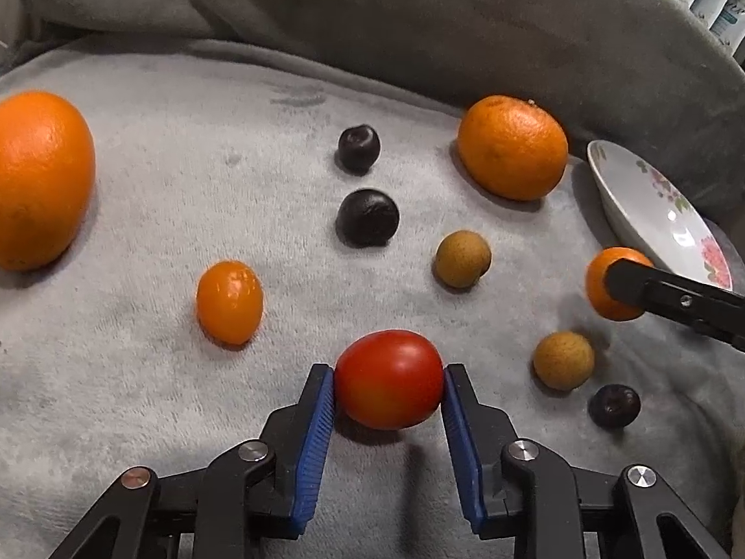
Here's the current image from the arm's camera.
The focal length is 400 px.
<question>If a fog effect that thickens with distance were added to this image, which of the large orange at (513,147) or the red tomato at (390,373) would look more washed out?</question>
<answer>the large orange</answer>
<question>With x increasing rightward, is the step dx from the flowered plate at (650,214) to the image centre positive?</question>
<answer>no</answer>
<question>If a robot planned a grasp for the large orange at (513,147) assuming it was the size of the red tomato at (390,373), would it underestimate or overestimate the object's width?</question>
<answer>underestimate</answer>
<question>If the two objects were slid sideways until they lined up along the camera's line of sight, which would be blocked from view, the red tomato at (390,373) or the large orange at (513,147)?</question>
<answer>the large orange</answer>
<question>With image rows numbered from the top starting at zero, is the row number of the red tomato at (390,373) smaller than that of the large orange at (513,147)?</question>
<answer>no</answer>
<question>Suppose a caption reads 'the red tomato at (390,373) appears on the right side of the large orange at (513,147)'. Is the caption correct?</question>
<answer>no</answer>
